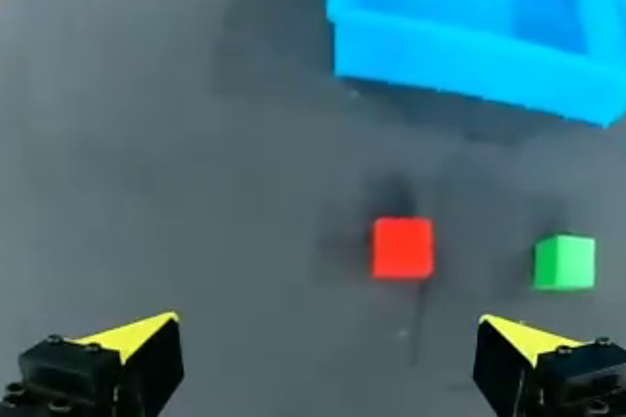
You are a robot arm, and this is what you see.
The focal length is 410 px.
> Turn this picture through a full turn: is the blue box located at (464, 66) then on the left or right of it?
Right
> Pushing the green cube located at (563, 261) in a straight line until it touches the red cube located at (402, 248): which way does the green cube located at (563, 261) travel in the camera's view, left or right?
Left
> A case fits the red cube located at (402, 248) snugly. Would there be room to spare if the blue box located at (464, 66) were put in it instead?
No
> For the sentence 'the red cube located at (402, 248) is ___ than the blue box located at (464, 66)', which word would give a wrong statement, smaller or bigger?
Bigger
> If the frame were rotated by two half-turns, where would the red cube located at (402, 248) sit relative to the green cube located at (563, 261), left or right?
Left
